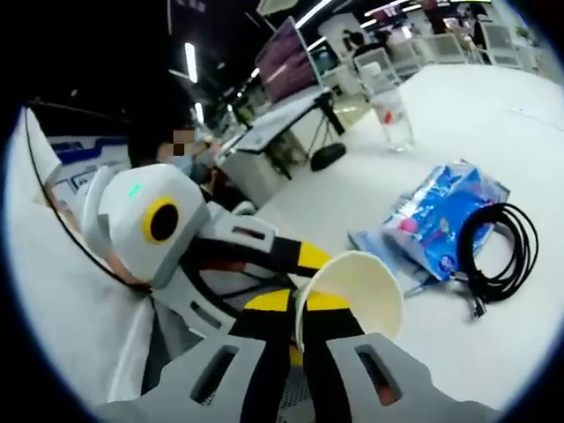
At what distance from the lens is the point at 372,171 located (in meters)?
0.32

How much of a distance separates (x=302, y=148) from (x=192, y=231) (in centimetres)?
198.2

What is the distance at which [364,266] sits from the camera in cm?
11.1

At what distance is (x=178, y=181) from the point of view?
89 millimetres

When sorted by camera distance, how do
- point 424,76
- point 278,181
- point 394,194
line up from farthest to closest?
1. point 278,181
2. point 424,76
3. point 394,194

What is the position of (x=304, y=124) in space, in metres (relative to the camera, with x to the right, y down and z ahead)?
(0.146, -0.856, 1.805)

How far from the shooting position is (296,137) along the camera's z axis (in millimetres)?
1897

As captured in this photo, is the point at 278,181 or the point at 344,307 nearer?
the point at 344,307

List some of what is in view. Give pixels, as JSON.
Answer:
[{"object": "cup", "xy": [352, 295]}]

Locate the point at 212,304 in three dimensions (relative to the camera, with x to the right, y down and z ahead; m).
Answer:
(-0.051, 0.064, 0.103)

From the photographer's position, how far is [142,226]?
70mm

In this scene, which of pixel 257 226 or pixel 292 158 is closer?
pixel 257 226

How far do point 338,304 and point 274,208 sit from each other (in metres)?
0.36

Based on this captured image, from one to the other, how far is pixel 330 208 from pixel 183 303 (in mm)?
273

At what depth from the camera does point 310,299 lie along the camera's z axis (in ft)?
0.30

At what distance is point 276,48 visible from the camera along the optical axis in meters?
0.43

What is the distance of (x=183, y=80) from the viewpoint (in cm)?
112.5

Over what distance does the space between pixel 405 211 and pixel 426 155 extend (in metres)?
0.15
